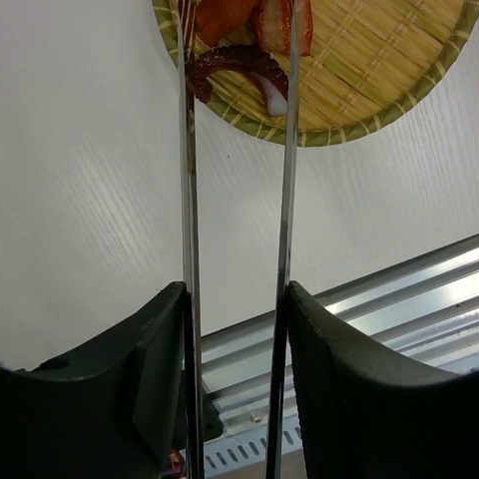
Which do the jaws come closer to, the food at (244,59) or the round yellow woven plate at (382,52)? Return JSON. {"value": "food"}
